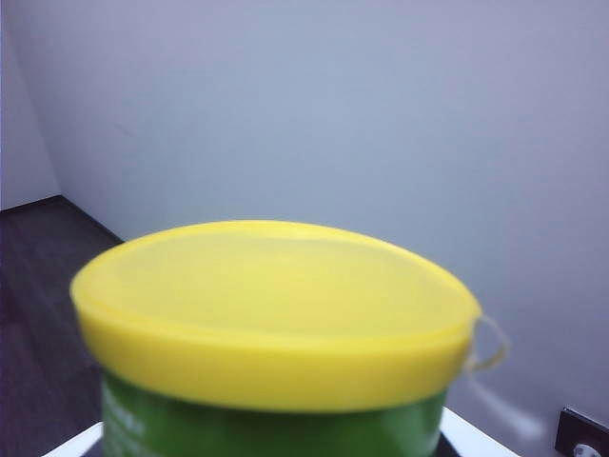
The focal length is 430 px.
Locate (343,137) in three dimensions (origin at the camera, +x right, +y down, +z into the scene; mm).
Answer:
(59, -155, 748)

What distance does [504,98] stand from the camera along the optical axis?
52.7 centimetres

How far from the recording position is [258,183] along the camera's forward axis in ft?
3.23

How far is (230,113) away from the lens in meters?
0.97

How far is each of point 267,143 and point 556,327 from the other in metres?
0.61

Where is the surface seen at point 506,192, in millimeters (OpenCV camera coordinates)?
(257, -45, 569)

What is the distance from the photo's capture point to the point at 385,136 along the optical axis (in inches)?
26.83

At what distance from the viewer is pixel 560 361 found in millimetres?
599

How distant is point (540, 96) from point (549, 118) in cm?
2.7

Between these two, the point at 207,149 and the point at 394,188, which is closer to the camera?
the point at 394,188

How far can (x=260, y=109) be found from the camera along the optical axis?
2.914 ft

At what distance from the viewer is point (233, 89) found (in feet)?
3.05

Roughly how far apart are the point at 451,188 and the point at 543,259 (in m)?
0.15

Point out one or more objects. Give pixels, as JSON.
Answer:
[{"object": "lid", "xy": [275, 306]}]

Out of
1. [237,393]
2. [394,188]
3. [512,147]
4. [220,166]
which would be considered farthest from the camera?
[220,166]

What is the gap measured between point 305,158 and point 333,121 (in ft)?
0.36

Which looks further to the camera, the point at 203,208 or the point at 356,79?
the point at 203,208

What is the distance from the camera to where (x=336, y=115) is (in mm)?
743
